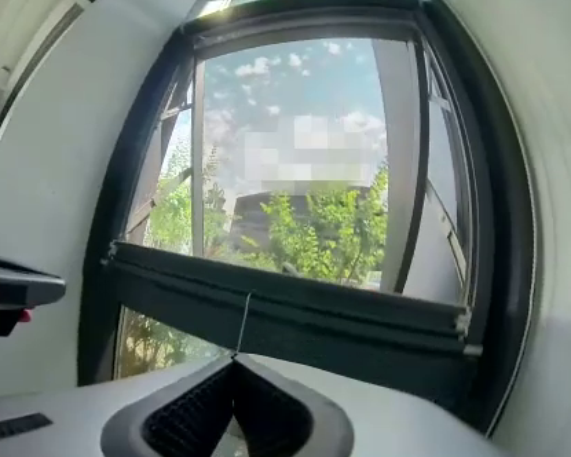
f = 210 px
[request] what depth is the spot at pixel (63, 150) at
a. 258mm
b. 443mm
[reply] a. 258mm
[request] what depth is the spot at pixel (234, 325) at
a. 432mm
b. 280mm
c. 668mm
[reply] b. 280mm
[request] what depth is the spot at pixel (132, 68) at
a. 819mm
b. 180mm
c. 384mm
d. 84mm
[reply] c. 384mm
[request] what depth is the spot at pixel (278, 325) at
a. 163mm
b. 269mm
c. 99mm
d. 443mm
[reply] b. 269mm
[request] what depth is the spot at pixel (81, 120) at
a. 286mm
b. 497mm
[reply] a. 286mm
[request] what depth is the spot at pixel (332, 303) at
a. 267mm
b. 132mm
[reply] a. 267mm
